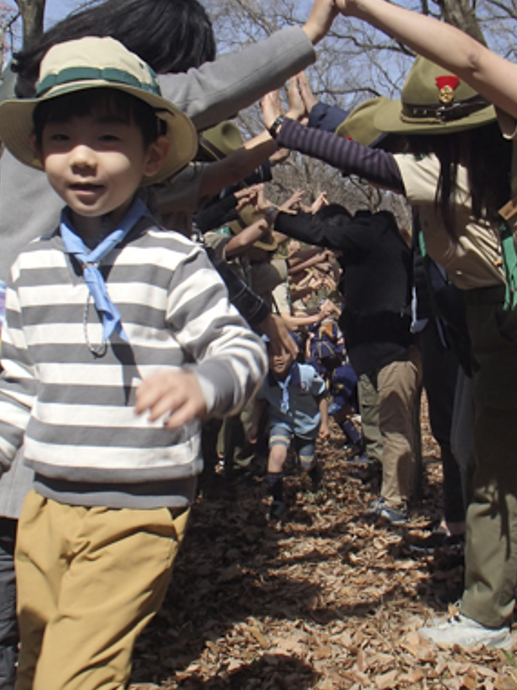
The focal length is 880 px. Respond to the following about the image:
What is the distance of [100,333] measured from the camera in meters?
2.04

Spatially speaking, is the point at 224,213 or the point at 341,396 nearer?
the point at 224,213

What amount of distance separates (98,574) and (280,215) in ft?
11.8

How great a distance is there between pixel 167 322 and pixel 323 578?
2983 millimetres

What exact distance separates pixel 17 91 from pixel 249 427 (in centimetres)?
512

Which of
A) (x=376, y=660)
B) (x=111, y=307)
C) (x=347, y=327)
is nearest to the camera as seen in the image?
(x=111, y=307)

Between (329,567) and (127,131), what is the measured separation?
3346mm

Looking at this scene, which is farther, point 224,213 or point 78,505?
point 224,213

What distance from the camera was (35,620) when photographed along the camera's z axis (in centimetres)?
213

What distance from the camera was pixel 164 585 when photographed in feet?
6.92

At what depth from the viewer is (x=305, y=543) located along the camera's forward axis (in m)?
5.38

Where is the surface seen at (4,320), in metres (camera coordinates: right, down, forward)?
(-0.68, -0.07, 2.39)

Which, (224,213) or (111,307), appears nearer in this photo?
(111,307)

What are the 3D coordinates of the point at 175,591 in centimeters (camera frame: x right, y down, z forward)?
(-41, 122, 447)

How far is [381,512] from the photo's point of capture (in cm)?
581

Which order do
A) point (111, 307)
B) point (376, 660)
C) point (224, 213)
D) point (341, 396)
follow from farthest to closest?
1. point (341, 396)
2. point (224, 213)
3. point (376, 660)
4. point (111, 307)

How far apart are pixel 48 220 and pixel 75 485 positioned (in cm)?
94

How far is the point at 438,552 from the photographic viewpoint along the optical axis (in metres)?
4.91

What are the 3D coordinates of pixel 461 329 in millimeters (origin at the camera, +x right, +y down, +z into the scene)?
(958, -73, 4085)

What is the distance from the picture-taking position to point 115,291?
204cm

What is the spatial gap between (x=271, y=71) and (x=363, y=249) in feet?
11.5

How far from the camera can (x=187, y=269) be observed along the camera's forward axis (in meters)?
2.06

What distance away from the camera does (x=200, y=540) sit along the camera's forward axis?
5.48 meters
